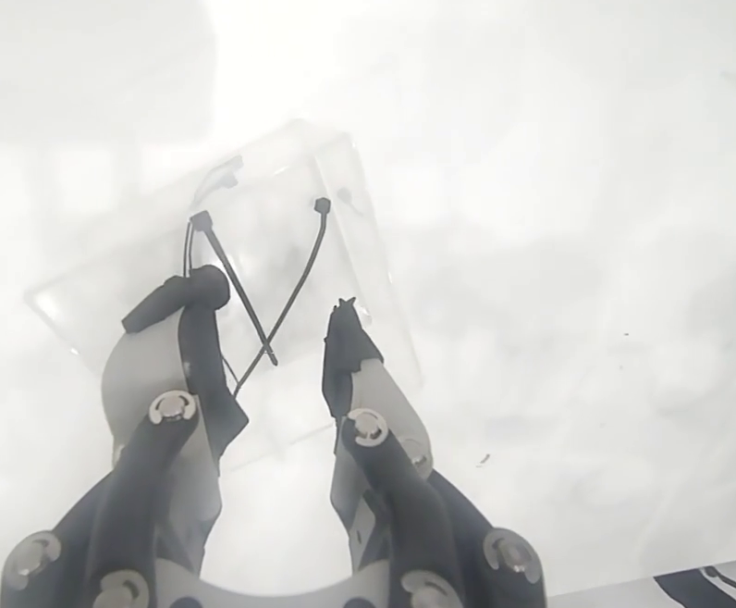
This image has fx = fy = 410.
[request] If I'm looking through this camera, how far away is the surface at 286,237? Answer in cm.
[reply] 15.6 cm
[request] Which is the more faraway one, the surface at 127,110 or the surface at 668,72?
[reply] The surface at 668,72
[request] How far off is the surface at 605,564 from whoever took this picture? Answer in cm.
[reply] 41.1 cm
